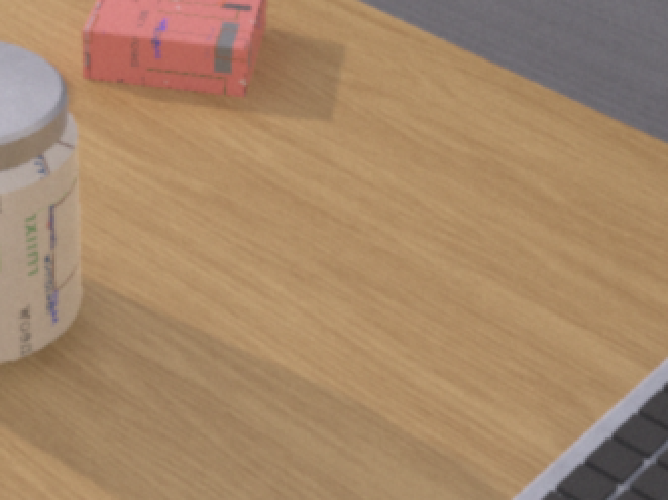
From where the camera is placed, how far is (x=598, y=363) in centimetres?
64.0

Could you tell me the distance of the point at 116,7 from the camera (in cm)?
79.8

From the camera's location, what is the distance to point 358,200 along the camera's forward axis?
2.371 feet

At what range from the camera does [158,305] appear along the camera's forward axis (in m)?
0.647
